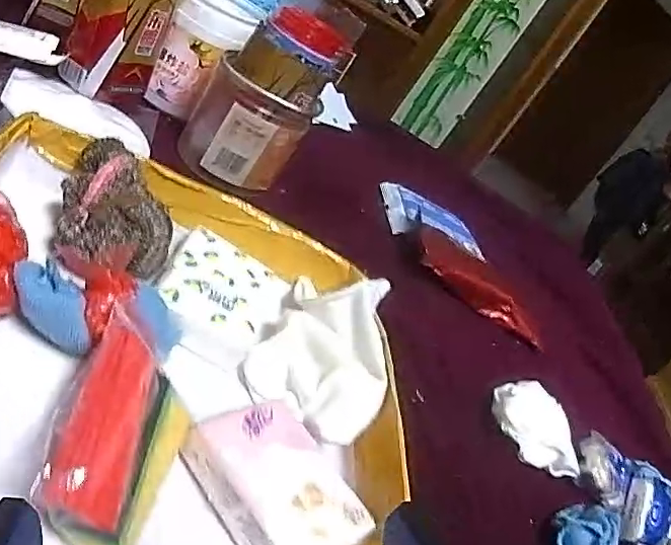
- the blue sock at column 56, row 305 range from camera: 9 in
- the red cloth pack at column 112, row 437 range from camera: 8 in
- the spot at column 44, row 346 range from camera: 10 in
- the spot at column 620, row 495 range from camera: 17 in
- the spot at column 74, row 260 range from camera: 10 in
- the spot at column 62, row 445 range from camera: 7 in
